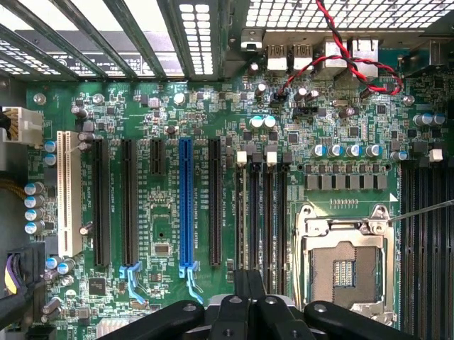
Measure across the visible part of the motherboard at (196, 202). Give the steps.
Physical span ≈ 28.4 cm
Opposite edges: (30, 208), (416, 196)
Span in the image = √((416 - 30)² + (208 - 196)²) = 386 px
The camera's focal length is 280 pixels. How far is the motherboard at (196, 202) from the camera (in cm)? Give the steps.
Depth = focal length · physical span / span in the image = 280 · 28.4 / 386 = 20.6 cm
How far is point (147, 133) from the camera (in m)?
0.205
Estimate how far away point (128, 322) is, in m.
0.204
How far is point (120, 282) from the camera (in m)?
0.205
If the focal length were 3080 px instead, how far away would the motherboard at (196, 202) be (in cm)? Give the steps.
Depth = focal length · physical span / span in the image = 3080 · 28.4 / 386 = 226.6 cm
